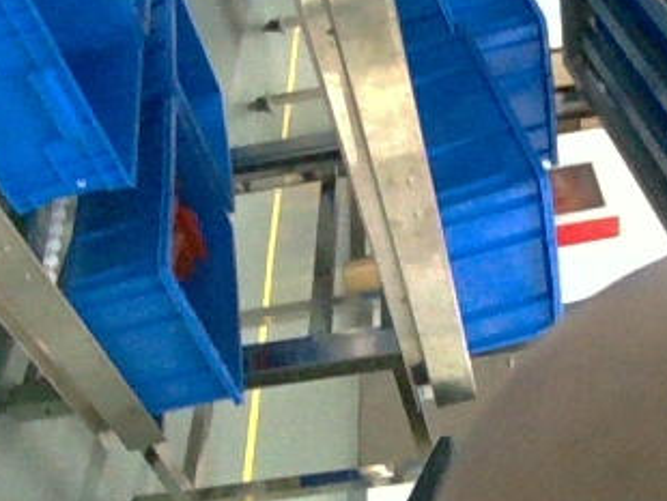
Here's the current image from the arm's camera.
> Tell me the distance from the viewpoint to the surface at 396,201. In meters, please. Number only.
1.164
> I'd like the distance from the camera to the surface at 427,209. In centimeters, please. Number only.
117.6
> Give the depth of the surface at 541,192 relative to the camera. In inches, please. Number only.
45.5
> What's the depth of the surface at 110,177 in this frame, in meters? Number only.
1.271
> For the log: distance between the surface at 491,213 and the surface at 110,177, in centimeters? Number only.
54.0
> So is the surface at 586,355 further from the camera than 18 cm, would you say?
no
